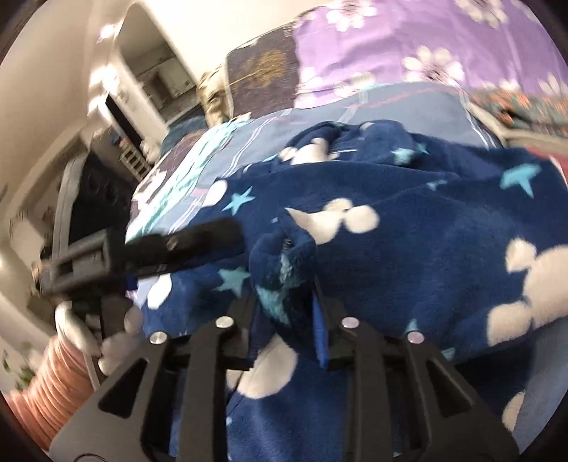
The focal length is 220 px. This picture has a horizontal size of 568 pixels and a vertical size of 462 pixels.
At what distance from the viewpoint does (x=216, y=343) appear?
6.4 cm

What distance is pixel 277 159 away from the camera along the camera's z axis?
0.32m

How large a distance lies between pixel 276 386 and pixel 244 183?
30.3 cm

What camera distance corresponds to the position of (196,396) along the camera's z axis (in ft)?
0.14

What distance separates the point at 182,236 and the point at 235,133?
66.7 cm

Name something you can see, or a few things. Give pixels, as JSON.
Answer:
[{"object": "fleece", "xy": [280, 263]}]

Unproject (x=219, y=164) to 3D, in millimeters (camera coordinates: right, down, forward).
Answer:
(-197, -188, 629)

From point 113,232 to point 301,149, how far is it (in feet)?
0.90

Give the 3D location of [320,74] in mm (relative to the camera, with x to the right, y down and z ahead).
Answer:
(156, -661, 777)

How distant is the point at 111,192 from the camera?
0.15m

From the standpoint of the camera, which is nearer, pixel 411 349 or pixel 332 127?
pixel 411 349

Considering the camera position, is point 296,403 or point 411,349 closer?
point 411,349

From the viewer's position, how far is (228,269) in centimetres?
24.0

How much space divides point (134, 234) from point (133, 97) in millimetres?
3041

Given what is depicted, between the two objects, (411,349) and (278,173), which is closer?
(411,349)

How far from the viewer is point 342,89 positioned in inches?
28.69

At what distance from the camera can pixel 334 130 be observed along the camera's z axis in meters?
0.35

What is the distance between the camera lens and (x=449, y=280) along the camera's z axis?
10.4cm
